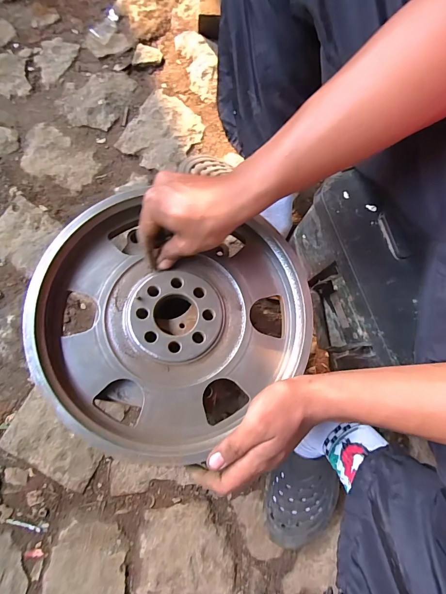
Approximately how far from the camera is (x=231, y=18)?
0.432 m

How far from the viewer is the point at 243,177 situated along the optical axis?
0.313 meters

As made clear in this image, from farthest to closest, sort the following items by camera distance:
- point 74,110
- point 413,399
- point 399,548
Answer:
point 74,110 → point 399,548 → point 413,399

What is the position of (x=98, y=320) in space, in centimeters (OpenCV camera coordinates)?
(-14.3, 2.8, 37.8)

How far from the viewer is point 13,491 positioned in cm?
58.1

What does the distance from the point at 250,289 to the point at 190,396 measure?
0.146 metres

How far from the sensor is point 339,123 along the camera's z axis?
0.269 meters

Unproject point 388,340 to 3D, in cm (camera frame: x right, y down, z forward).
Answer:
(21.0, 5.6, 41.7)

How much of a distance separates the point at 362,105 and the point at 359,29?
0.155 meters

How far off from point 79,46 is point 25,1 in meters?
0.197

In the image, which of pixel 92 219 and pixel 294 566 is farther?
pixel 294 566

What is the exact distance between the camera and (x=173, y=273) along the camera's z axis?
399 mm

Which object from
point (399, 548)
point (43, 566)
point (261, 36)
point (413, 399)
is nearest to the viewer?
point (413, 399)

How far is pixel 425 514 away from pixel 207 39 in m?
0.970

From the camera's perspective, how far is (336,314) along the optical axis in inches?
23.08

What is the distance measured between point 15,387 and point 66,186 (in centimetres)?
42.5

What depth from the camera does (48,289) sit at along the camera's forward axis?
36.0 cm

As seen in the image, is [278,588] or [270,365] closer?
[270,365]

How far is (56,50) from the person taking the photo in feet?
2.580

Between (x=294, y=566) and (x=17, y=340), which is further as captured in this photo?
(x=17, y=340)

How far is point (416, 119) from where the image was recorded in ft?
0.885

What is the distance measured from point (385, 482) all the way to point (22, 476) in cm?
59.3

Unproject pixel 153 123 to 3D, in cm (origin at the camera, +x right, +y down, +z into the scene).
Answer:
(-15.5, -38.8, 73.8)
